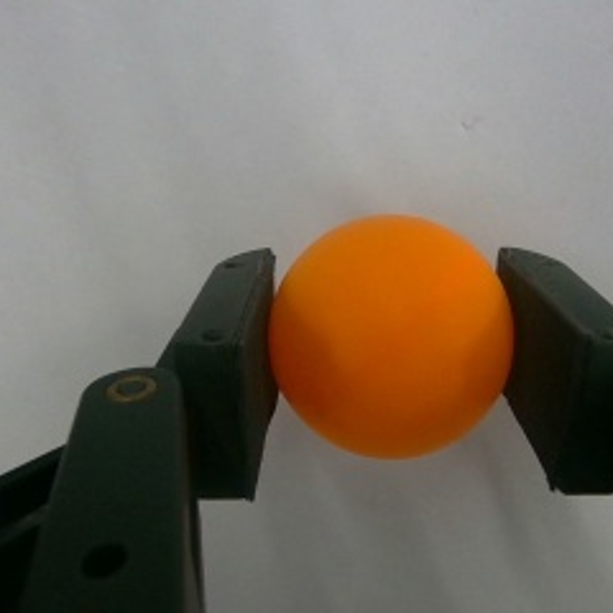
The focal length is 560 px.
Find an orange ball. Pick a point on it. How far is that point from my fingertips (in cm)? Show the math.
Where the fingertips would meet: at (390, 338), depth ≈ 11.2 cm
Orange ball: at (389, 323), depth ≈ 8.7 cm
Ahead = object depth − fingertip depth = 8.7 − 11.2 = -2.5 cm
Right of the fingertips ≈ -0.2 cm
Down from the fingertips ≈ -0.4 cm
Distance = √(ahead² + right² + down²) = √((-2.5)² + (-0.2)² + (-0.4)²) = 2.5 cm
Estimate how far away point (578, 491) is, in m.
0.082
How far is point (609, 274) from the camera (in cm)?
11.9
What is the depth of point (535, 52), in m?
0.122
